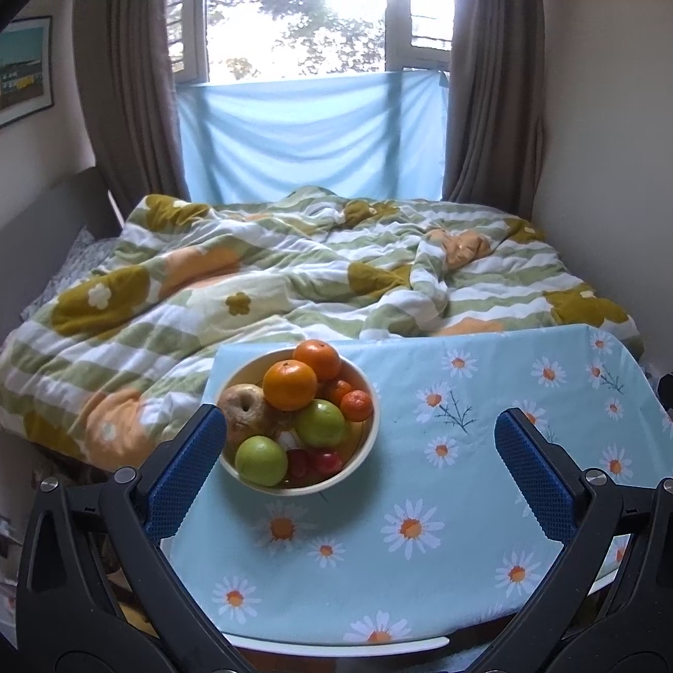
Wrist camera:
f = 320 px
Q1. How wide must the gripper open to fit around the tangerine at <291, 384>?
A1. 2.2 inches

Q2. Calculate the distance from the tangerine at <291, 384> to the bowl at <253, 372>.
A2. 4.4 inches

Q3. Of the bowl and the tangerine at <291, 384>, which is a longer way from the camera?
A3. The bowl

